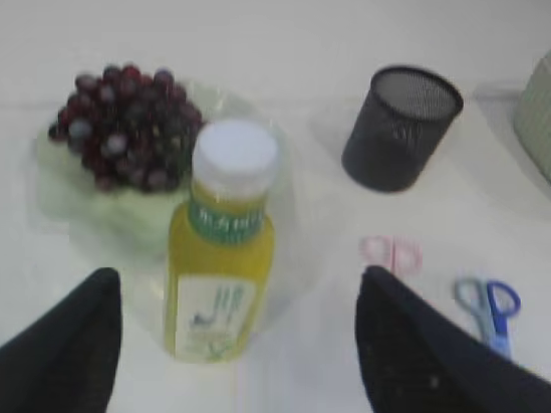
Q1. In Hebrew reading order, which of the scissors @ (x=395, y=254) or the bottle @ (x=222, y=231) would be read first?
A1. The scissors.

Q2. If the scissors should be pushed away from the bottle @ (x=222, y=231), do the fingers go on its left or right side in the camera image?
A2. Left.

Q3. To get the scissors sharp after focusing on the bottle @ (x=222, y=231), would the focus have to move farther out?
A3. Yes.

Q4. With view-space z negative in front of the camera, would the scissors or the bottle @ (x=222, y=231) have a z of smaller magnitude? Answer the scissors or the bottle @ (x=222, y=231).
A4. The bottle.

